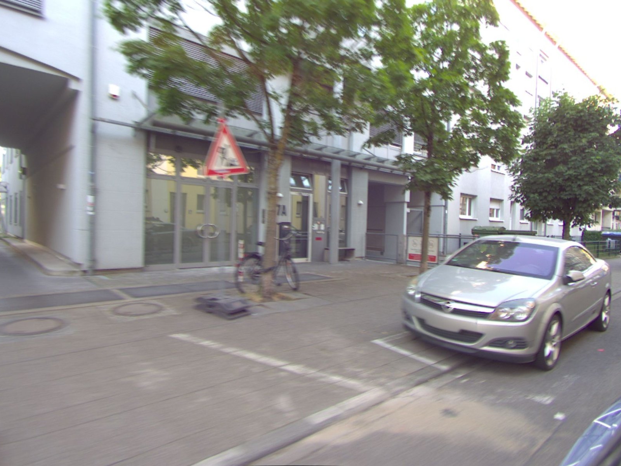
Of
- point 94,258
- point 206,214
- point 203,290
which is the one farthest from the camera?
point 206,214

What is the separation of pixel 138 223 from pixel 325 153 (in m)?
5.67

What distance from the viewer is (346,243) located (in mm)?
14415

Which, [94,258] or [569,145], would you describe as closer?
[94,258]

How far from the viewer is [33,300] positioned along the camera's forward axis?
19.1ft

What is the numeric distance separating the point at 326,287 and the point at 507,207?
795 inches

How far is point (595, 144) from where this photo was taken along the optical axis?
16048 millimetres

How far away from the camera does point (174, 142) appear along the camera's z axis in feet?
33.0

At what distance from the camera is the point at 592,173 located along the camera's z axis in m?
15.8

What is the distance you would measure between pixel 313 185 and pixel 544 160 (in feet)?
34.6

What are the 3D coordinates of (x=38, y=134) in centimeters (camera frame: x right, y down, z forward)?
(-981, -340, 1349)

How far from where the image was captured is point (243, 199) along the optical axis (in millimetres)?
11614

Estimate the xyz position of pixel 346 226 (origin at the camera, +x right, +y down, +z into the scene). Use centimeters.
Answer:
(135, -25, 1443)

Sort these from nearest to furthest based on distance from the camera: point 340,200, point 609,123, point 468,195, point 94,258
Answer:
1. point 94,258
2. point 340,200
3. point 609,123
4. point 468,195

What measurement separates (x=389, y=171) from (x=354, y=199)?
269 centimetres

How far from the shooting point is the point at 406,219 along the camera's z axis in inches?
822

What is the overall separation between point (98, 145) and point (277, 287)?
5276 millimetres

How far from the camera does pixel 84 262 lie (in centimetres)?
861

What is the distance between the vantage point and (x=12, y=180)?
21.9 m

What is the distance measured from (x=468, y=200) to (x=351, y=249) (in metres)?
10.1

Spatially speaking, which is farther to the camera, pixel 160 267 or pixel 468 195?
pixel 468 195

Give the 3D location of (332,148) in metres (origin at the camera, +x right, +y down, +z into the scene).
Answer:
(0.72, -2.67, 12.66)

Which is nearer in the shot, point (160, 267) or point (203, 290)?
point (203, 290)
